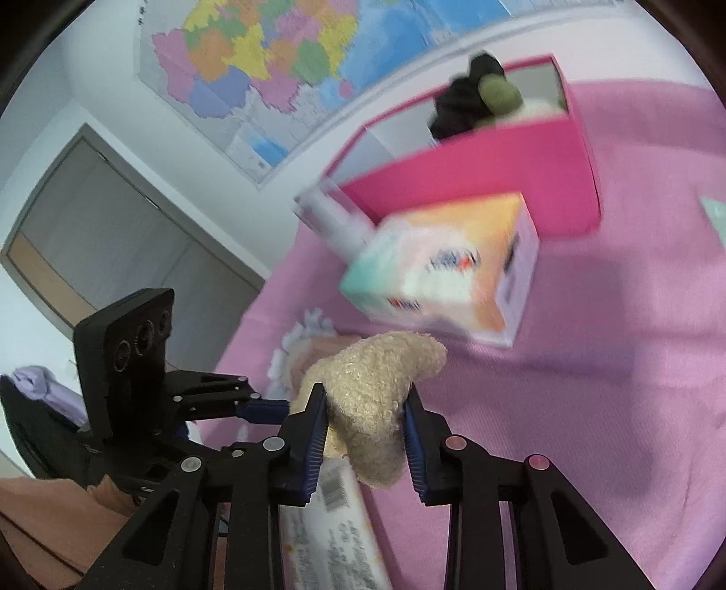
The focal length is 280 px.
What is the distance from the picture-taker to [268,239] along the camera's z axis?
3.511 feet

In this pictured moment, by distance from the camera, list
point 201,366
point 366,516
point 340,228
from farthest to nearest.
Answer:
point 201,366 → point 340,228 → point 366,516

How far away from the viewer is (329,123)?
1.314 ft

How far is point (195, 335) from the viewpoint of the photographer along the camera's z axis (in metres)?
1.231

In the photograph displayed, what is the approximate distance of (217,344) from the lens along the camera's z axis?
1.308 metres

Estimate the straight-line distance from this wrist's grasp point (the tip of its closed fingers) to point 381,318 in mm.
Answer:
95

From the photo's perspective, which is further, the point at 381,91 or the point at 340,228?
the point at 381,91

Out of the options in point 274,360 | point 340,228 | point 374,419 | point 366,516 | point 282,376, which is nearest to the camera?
point 374,419

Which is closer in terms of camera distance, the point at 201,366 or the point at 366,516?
the point at 366,516

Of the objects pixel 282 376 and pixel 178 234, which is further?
pixel 178 234

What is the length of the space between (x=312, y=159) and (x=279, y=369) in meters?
0.442

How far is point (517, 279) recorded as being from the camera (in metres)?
0.141

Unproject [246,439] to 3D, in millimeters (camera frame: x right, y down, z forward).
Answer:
(-135, 136, 272)

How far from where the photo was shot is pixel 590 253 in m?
0.135

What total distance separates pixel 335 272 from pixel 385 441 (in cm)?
28.9

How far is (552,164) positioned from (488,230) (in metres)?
0.060

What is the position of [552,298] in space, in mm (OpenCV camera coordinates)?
(113, -12, 142)

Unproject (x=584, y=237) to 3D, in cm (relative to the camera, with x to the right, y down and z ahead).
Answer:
(15.1, -5.6, 14.4)

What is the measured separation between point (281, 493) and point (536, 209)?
19.7 cm

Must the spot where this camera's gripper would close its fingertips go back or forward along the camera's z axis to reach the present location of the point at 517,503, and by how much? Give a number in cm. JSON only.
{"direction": "back", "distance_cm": 7.5}

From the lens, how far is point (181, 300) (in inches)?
46.28

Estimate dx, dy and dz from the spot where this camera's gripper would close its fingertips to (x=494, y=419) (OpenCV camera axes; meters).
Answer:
(0.067, 0.017, 0.002)

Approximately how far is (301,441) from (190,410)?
14.1 centimetres

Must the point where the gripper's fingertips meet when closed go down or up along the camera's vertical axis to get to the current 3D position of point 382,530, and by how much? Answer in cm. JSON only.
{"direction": "down", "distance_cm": 8.8}

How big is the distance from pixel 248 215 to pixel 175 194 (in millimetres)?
593

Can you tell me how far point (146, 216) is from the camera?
1.002 m

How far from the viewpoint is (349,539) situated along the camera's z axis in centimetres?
12.8
